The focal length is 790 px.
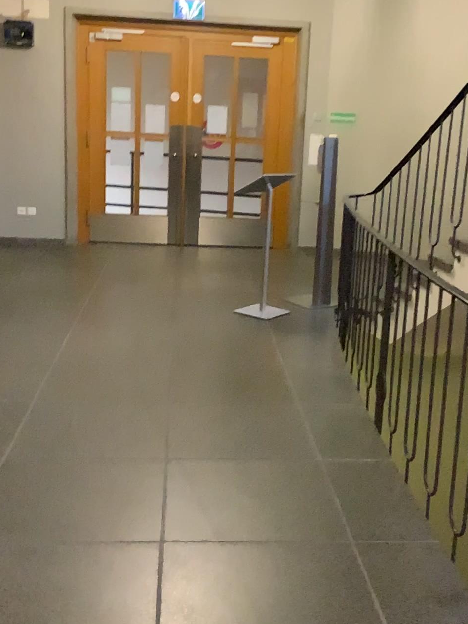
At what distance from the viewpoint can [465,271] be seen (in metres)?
4.52

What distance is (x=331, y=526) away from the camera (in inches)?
115

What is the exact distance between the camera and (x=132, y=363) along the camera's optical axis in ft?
15.0

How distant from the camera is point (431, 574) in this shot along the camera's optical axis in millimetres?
2651

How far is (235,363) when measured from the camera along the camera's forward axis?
4660mm

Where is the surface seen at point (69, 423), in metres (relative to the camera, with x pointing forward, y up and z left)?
(3.74, -0.52, 0.77)

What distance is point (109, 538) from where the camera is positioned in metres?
2.80

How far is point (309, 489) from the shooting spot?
322 cm

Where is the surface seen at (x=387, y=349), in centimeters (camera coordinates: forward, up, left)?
(388, -18, -76)

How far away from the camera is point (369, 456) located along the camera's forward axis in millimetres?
3569

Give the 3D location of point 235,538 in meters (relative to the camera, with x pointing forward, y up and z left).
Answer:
(2.83, -0.80, -0.01)

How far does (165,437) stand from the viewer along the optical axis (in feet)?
11.9
